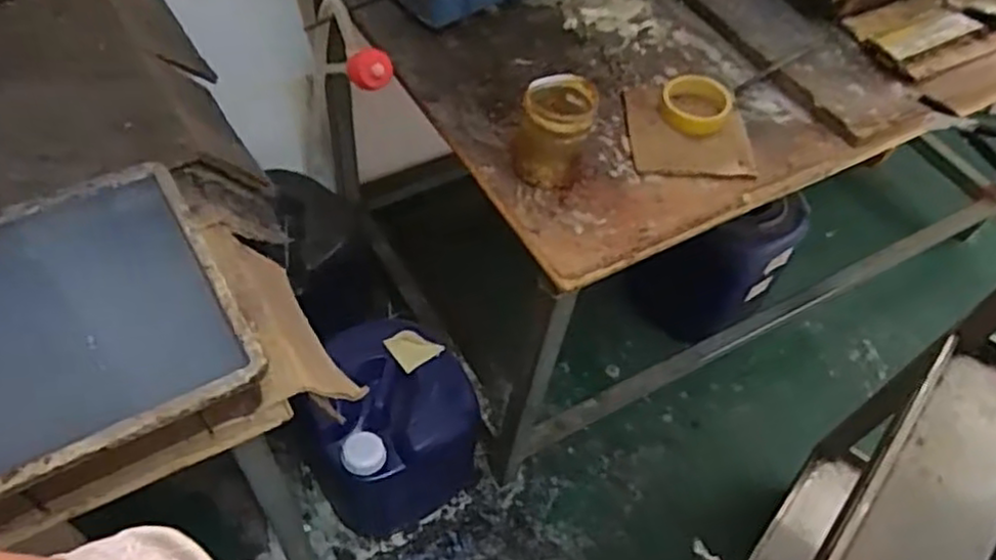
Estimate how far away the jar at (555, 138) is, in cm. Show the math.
Edges: (568, 73), (539, 188)
Real size ≈ 14.3 cm
Size in pixels = √((568 - 539)² + (188 - 73)²) = 119 px
Focal length ≈ 710 px
Depth = focal length × real size / size in pixels = 710 × 14.3 / 119 = 85.3 cm
